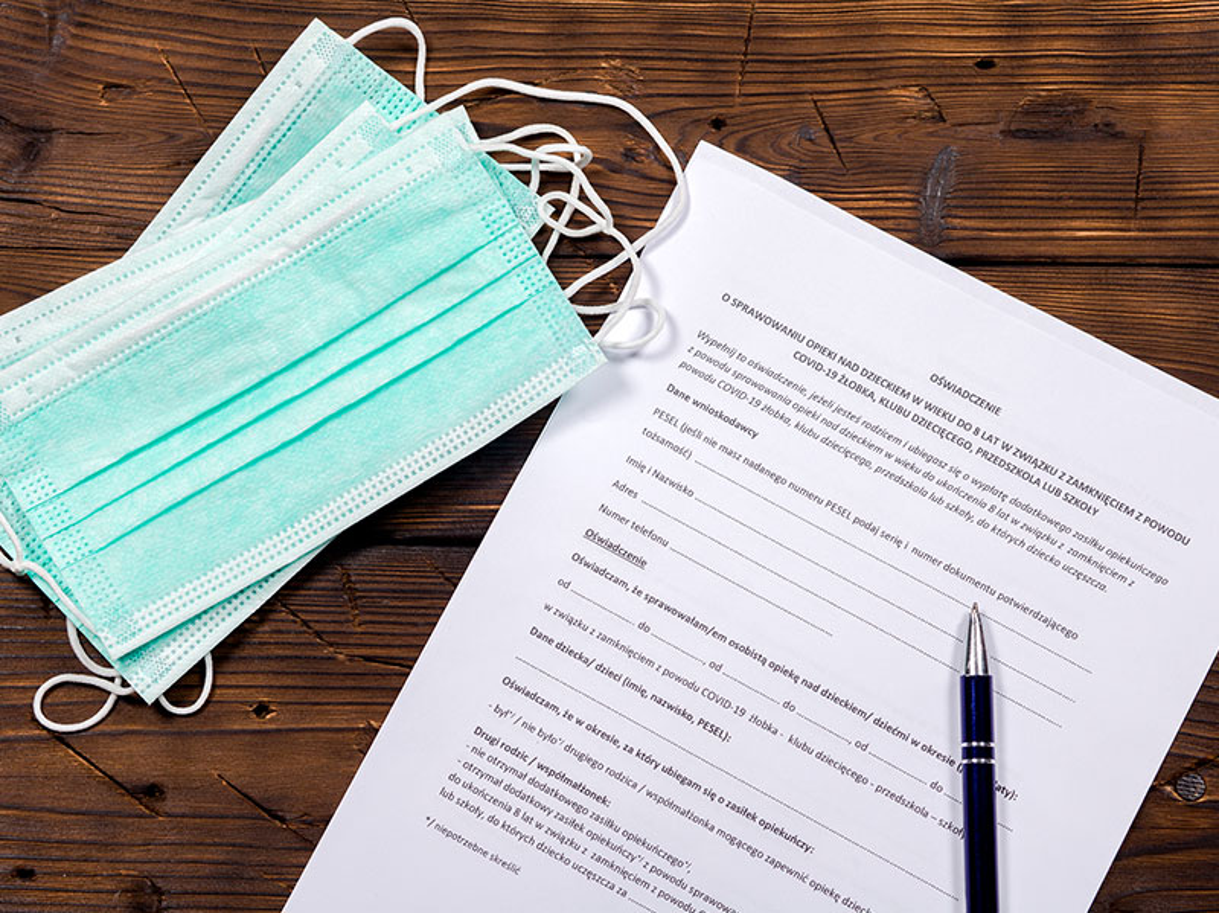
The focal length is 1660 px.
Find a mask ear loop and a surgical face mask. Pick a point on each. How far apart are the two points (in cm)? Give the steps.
Mask ear loop: at (628, 247), depth ≈ 50.8 cm
Surgical face mask: at (303, 125), depth ≈ 51.2 cm
Difference in the image plane ≈ 10.7 cm
Depth difference = 51.2 - 50.8 = 0.4 cm
Distance = √(difference in the image plane² + depth difference²) = √(10.7² + 0.4²) = 10.7 cm
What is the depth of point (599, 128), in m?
0.517
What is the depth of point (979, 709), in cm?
49.2
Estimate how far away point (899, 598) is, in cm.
50.4
